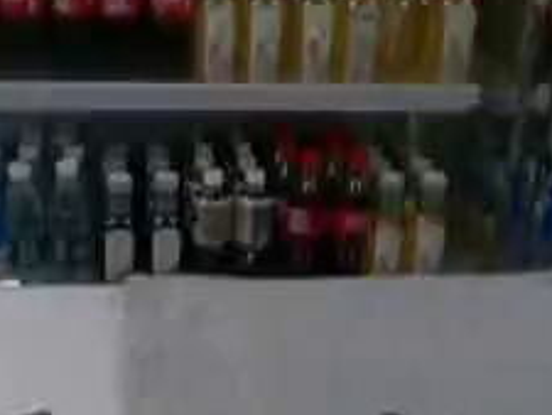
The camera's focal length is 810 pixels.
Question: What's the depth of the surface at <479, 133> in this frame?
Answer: Maybe 4.3 feet.

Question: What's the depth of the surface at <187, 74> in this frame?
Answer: Maybe 4.0 feet.

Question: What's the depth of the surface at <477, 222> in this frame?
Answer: Maybe 4.4 feet.

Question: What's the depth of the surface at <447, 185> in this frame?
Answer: Maybe 4.5 feet.

